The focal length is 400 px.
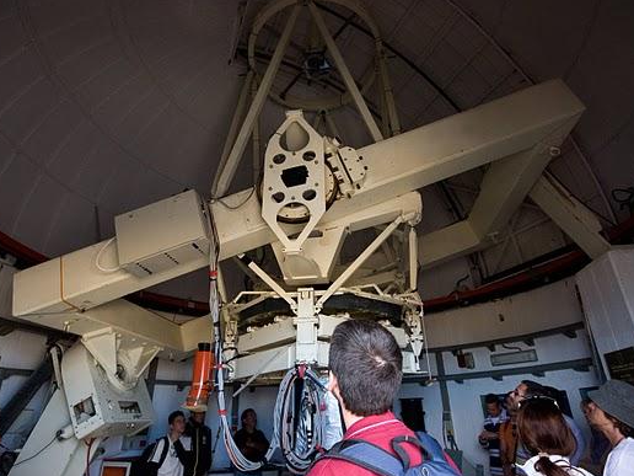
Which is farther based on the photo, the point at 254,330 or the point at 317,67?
the point at 317,67

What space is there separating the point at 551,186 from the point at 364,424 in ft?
12.0

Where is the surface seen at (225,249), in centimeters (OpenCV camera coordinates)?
(-79, 10, 344)

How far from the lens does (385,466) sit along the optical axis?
1.02m

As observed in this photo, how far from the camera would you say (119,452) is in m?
5.36

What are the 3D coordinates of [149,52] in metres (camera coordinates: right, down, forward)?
(-1.95, -2.16, 4.64)

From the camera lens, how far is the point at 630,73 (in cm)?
340

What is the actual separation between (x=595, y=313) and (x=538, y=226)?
2.13m

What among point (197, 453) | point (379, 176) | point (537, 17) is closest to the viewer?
point (379, 176)

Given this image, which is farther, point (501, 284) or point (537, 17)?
point (501, 284)

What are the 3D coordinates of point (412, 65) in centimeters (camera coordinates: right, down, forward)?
(130, -234, 544)

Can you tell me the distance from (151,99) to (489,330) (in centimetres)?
540

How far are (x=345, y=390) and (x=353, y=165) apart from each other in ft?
7.48

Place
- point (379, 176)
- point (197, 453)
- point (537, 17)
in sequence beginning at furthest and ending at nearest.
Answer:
point (197, 453) → point (537, 17) → point (379, 176)

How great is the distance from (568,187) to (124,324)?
4975 millimetres

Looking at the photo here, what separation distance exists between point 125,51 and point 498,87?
14.1 feet

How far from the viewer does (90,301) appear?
3457mm

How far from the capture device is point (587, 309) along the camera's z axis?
355 cm

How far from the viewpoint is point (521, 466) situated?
174 cm

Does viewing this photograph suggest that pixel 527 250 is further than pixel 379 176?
Yes

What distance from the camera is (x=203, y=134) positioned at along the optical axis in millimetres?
5667

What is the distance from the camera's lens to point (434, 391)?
6096 mm

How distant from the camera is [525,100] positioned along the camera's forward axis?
326 centimetres
